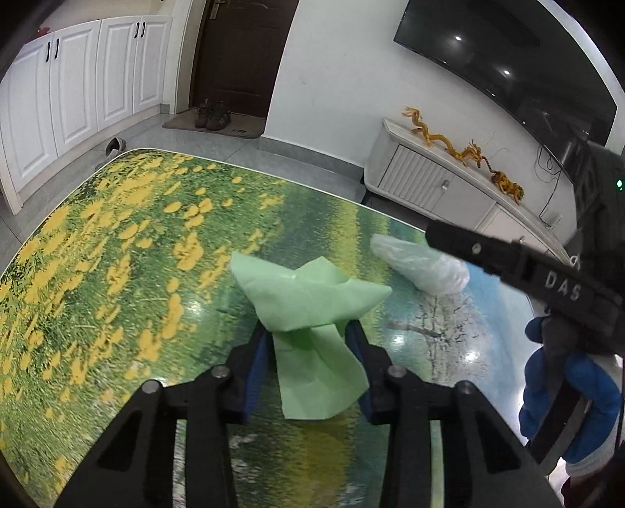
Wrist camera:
Prompt: How far away does the point at (x=326, y=131) sit from the point where this was shot? No need to be exact. Write numbers in words.
Response: Forty-five inches

Prompt: How far away does the point at (x=425, y=351) sit from the point where this was shot? No need to be exact. Write numbers in words.
Response: Six inches

Prompt: Order the point at (x=375, y=424) and the point at (x=130, y=257) by distance to the camera: which is closest?
Response: The point at (x=375, y=424)

Prompt: What's the straight distance from the point at (x=425, y=351) over to the point at (x=463, y=310)? No need to be exact. Write numbers in words.
Response: Three inches

Prompt: From this vantage point, how far off is the point at (x=458, y=256)? No need to be exact. Write numbers in words.
Response: Five inches

Prompt: Looking at this photo, would you say the point at (x=198, y=120) is nearer to the camera than the point at (x=463, y=310)? Write 1 for yes and 0 for no.
Response: 0

